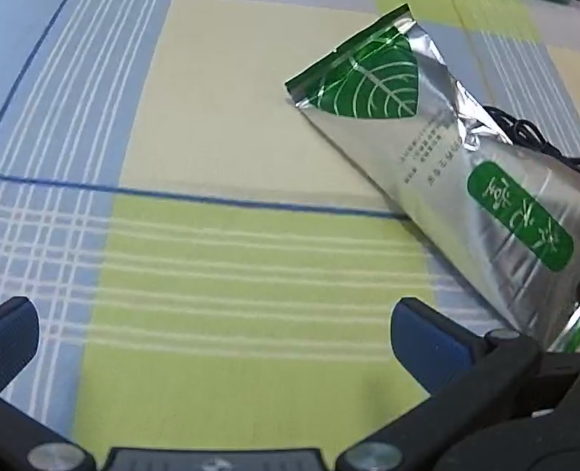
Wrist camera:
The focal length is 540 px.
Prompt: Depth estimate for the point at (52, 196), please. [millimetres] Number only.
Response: 229

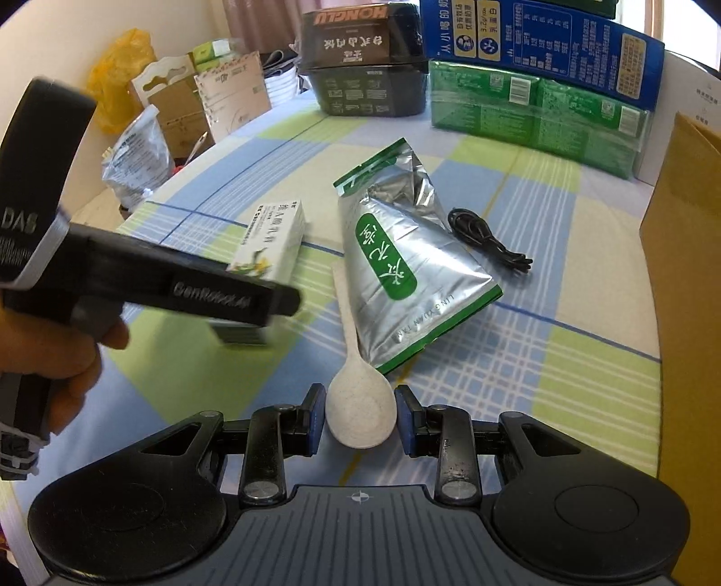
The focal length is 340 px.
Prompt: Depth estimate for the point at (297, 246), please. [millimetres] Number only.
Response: 251

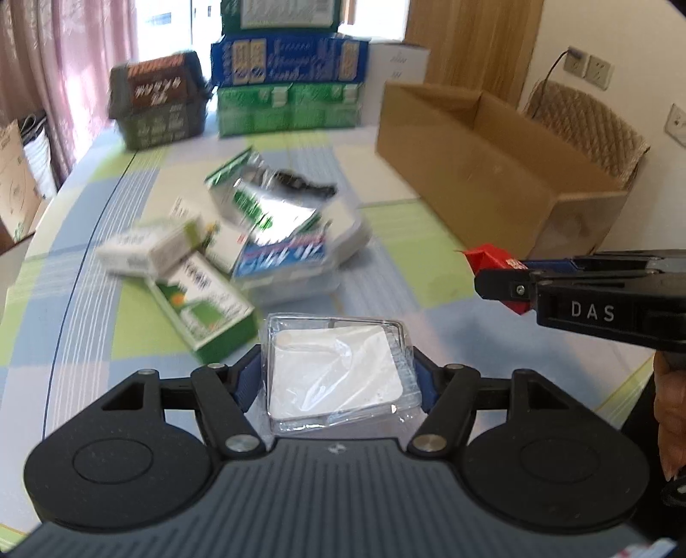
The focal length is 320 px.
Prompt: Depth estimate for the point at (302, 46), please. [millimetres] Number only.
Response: 439

